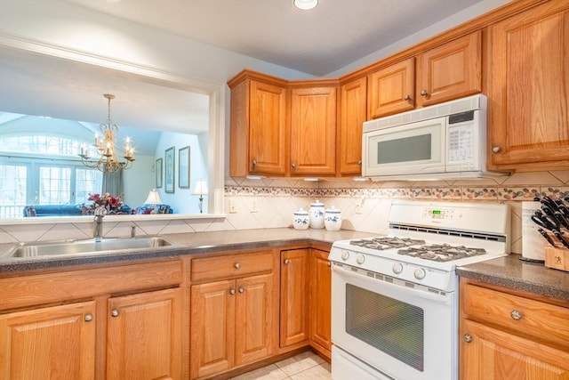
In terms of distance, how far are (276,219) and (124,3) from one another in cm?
188

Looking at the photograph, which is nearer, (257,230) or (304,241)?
(304,241)

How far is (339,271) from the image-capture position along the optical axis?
1.82 meters

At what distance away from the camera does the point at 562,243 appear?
4.24ft

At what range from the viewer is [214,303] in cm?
182

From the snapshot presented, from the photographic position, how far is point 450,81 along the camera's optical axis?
1.70 m

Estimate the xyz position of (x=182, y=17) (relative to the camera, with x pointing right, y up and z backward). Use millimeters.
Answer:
(-672, 1138, -2043)

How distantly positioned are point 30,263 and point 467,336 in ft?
6.17

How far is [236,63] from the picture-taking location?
8.36ft

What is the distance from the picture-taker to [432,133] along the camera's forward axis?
1738 millimetres

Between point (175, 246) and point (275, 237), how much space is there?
2.25 feet

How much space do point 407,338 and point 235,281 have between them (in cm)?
99

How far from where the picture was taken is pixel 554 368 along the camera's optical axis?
1.06 m

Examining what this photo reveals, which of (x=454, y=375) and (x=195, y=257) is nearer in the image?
(x=454, y=375)

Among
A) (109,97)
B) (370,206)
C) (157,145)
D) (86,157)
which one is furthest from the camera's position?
(157,145)

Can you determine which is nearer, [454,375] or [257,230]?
[454,375]

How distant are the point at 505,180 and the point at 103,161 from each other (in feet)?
19.2

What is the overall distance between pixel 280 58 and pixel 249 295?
1.91 meters

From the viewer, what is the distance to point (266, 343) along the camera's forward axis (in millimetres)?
2025

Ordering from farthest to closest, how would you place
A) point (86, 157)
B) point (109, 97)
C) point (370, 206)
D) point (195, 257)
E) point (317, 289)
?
point (86, 157) → point (109, 97) → point (370, 206) → point (317, 289) → point (195, 257)

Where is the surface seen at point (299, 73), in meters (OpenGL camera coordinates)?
(0.14, 1.10, -2.93)

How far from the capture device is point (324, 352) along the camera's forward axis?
6.74 ft

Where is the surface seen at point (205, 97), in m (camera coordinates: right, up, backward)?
(-0.98, 1.15, -3.86)
